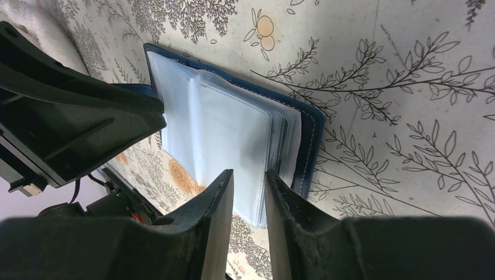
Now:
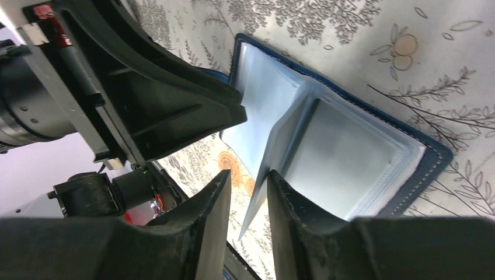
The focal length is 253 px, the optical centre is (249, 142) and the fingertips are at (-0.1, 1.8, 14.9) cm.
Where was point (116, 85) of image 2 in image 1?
[13, 113]
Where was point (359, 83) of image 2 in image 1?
[244, 70]
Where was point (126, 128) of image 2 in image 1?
[34, 152]
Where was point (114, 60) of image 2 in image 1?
[2, 88]
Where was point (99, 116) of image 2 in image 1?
[2, 146]
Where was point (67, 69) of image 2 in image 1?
out of view
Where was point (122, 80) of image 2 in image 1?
[22, 108]
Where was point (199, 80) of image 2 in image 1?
[108, 95]
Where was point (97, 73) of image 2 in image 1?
out of view
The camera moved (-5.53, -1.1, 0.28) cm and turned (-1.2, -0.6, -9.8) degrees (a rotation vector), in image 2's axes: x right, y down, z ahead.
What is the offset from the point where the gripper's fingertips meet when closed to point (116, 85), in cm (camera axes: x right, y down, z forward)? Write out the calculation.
Match in image 1: (13, 113)
Lens distortion: small
With the camera's turn undone = (13, 113) rotated by (1.2, 0.6, 9.8) degrees = (26, 69)
Parallax in x = 26 − 116 = -90 px
Pixels from centre = 26 − 249 = -223 px
Depth = (focal length × move right − pixels from centre × move ahead) / parallax = (253 × (-5.53) − (-223) × 0.28) / (-90) = (-1399.09 − (-62.44)) / (-90) = -1336.65 / (-90) = 14.9 cm
Right of the camera = (x − centre x) × depth / focal length = (116 − 249) × 14.9 / 253 = -7.8 cm
Down from the camera = (y − centre y) × depth / focal length = (85 − 142) × 14.9 / 253 = -3.4 cm
Offset = (right, down, depth) − fingertips = (-7.8, -3.4, 14.9) − (-0.1, 1.8, 14.9) = (-7.7, -5.2, 0.0) cm
Between the fingers? no
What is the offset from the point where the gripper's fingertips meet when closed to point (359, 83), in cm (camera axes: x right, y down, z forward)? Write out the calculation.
Match in image 1: (244, 70)
Lens distortion: small
With the camera's turn undone = (244, 70) rotated by (1.2, 0.6, 9.8) degrees = (259, 65)
Parallax in x = 259 − 359 = -100 px
Pixels from centre = 259 − 249 = 10 px
Depth = (focal length × move right − pixels from centre × move ahead) / parallax = (253 × (-5.53) − 10 × 0.28) / (-100) = (-1399.09 − 2.8) / (-100) = -1401.89 / (-100) = 14.0 cm
Right of the camera = (x − centre x) × depth / focal length = (359 − 249) × 14.0 / 253 = 6.1 cm
Down from the camera = (y − centre y) × depth / focal length = (83 − 142) × 14.0 / 253 = -3.3 cm
Offset = (right, down, depth) − fingertips = (6.1, -3.3, 14.0) − (-0.1, 1.8, 14.9) = (6.2, -5.1, -0.9) cm
Between the fingers? no
